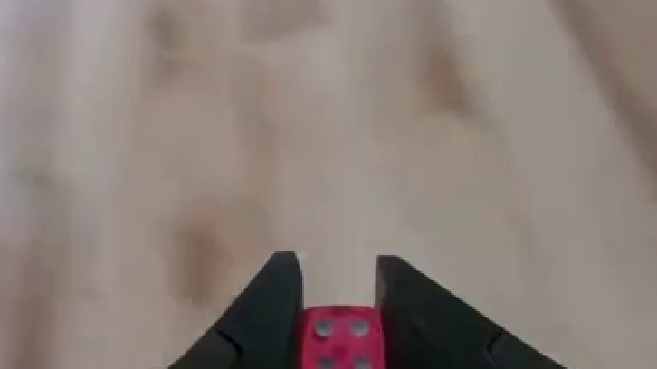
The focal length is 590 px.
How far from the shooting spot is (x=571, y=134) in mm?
212

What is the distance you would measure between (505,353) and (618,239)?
0.455 ft

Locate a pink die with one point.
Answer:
[337,350]

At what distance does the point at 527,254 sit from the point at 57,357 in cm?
17.2

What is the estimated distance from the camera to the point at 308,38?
26.4 centimetres

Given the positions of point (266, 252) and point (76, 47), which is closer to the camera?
point (266, 252)

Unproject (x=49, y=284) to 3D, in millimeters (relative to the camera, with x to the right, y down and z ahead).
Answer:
(-113, 41, 229)

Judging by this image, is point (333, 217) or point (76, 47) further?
point (76, 47)

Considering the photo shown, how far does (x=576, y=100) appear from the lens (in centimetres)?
21.9

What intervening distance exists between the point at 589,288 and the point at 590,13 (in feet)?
0.374

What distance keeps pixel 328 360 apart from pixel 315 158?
0.142m

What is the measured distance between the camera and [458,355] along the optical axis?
70 millimetres

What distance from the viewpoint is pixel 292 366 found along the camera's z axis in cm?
7.3

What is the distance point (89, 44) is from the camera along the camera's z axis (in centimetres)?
29.9

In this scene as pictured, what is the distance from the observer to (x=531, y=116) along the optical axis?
0.719 ft

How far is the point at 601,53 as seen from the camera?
0.227m

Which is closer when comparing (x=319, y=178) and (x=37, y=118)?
(x=319, y=178)

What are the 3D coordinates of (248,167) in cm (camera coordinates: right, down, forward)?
(-3.3, -0.7, 23.6)
